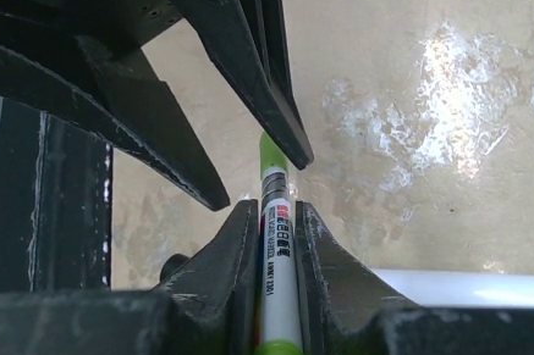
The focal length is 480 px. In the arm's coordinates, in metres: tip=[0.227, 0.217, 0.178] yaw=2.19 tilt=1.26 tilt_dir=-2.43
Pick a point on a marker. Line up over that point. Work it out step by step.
Marker: pixel (276, 264)
Spot straight below the gripper: (278, 212)
Error right in the picture ≈ 0.008 m
Error up in the picture ≈ -0.020 m
Picture right, in the arm's axes = (cos(yaw), sin(yaw)) = (cos(2.19), sin(2.19)) = (-0.580, 0.814)
Picture up, in the arm's axes = (-sin(yaw), cos(yaw)) = (-0.814, -0.580)
Move = error right × picture right + error up × picture up = 0.008 × (-0.580, 0.814) + (-0.020) × (-0.814, -0.580) = (0.012, 0.018) m
New position = tip + move = (0.227, 0.217) + (0.012, 0.018) = (0.239, 0.235) m
Length of the move = √(0.012² + 0.018²) = 0.022 m
Lined up before the move (within 0.02 m)? 0.022 ≥ 0.02, so no
